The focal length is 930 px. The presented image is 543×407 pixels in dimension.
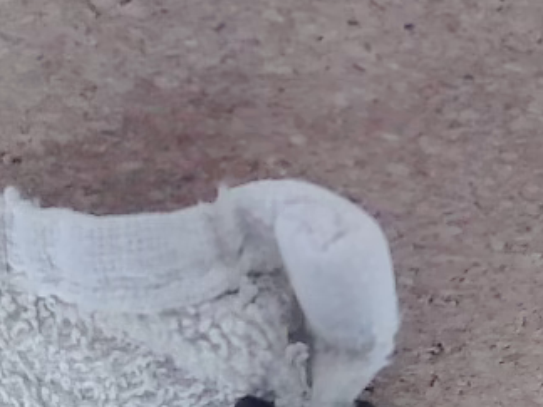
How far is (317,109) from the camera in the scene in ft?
0.319

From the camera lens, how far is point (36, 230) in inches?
3.77

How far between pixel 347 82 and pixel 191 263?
25 millimetres

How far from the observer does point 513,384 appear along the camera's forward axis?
105 millimetres

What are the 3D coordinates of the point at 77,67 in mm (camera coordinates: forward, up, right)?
(96, 14, -21)

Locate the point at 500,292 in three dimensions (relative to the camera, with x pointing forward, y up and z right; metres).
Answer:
(0.102, -0.010, 0.026)

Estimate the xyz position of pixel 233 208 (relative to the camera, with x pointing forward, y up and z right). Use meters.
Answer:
(0.097, -0.001, -0.004)

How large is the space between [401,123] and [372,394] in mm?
31

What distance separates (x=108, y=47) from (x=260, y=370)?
3.8 centimetres

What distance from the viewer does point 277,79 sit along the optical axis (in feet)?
0.316

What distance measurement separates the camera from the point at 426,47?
3.77 inches

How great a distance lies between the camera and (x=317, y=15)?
0.095 metres

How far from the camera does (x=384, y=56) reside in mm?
96

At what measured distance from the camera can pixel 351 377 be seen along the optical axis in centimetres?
10.0

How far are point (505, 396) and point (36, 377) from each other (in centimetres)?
5.5

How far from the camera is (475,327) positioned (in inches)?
4.05
